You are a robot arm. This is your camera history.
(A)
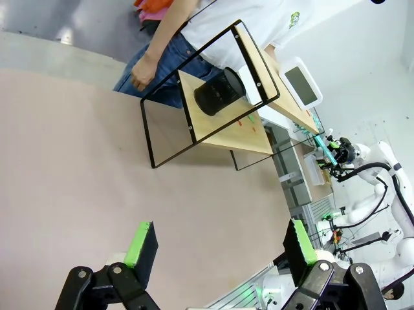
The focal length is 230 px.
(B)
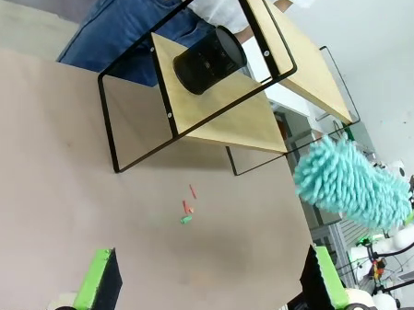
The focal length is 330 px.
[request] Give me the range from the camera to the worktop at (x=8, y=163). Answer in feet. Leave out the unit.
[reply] 1.5
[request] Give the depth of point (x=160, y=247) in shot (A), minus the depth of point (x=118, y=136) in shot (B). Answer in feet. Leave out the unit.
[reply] -0.4
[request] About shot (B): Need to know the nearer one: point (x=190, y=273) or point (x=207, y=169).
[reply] point (x=190, y=273)
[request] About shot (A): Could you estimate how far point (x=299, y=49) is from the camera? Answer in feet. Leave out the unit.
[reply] 8.5
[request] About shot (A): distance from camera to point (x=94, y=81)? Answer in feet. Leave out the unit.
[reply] 5.1
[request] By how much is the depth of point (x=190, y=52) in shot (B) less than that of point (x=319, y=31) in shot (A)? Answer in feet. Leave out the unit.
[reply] 5.8
